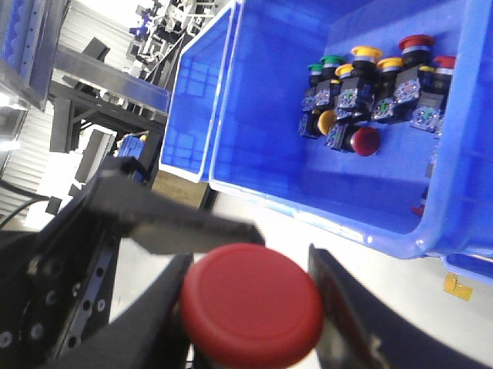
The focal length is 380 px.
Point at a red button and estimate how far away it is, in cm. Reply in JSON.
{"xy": [250, 307], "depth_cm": 9.2}
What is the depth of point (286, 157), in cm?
62.7
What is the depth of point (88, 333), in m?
0.184
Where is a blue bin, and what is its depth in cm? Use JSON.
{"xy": [206, 57], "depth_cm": 93.6}
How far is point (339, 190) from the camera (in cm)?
54.1
